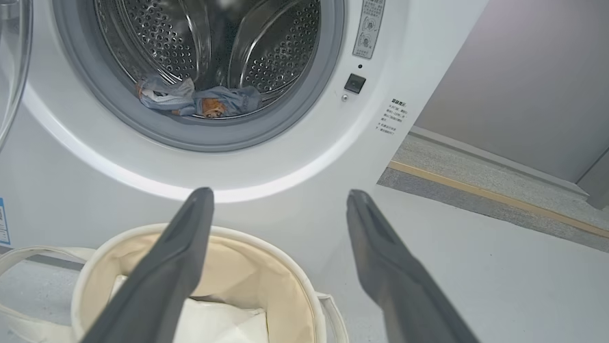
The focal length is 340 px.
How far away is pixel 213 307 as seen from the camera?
0.555 m

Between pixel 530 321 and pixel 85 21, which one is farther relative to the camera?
pixel 530 321

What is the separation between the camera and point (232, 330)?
53.1cm

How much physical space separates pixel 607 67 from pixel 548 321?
1.056m

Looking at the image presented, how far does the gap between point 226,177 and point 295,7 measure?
1.237ft

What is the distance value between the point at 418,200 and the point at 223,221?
903mm

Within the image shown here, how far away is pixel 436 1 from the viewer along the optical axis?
36.1 cm

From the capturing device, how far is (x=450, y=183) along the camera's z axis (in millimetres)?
1292

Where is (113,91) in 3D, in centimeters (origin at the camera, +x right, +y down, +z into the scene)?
(-25.4, -10.7, 43.0)

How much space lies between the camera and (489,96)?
1.408 m

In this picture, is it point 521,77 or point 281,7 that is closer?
point 281,7

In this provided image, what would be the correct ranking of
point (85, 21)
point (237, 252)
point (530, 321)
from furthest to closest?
1. point (530, 321)
2. point (237, 252)
3. point (85, 21)

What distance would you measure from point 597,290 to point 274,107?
4.594ft

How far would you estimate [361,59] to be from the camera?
0.412 metres

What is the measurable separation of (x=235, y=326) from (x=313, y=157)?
0.984ft

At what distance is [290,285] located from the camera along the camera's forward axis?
517mm

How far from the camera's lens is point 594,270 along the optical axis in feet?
4.258

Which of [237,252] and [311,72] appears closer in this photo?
[311,72]

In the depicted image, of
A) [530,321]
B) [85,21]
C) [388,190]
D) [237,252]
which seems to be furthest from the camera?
[388,190]

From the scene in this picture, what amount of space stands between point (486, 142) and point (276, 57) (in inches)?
47.82

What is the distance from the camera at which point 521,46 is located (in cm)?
128.5

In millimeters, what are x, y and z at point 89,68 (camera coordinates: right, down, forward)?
(-265, -126, 392)

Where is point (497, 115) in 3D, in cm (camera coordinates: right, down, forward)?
(83.2, -24.3, 145.5)
